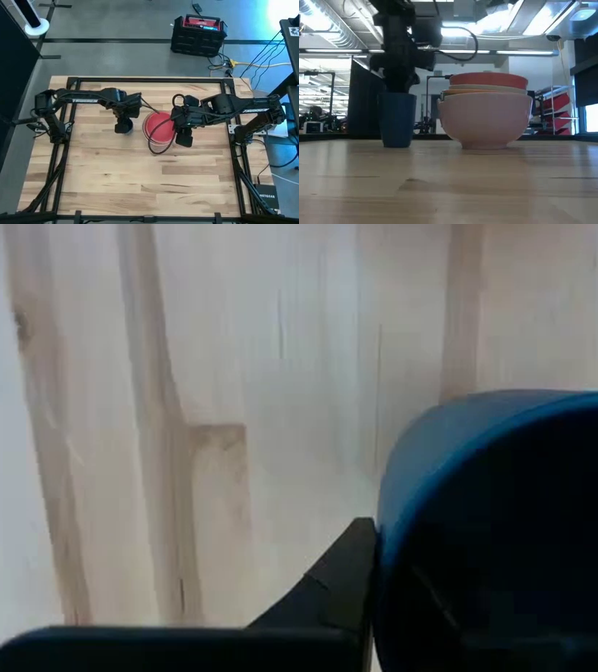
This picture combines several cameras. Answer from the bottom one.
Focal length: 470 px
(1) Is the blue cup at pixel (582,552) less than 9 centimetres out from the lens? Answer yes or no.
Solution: No.
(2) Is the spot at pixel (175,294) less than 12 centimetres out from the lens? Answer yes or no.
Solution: No.
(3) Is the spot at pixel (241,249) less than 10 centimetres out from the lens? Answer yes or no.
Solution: No.
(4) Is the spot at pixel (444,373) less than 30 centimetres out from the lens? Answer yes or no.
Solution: Yes.
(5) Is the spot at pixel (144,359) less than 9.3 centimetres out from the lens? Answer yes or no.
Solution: No.
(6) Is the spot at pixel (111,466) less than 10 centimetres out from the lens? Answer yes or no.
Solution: No.
